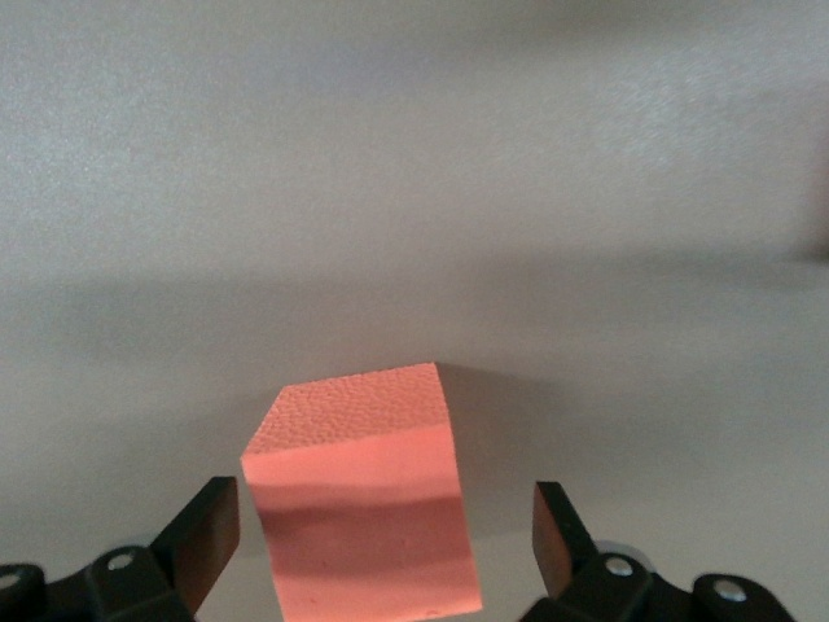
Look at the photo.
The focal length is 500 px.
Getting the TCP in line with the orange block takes 0.2 inches to the left and 0.6 inches up.
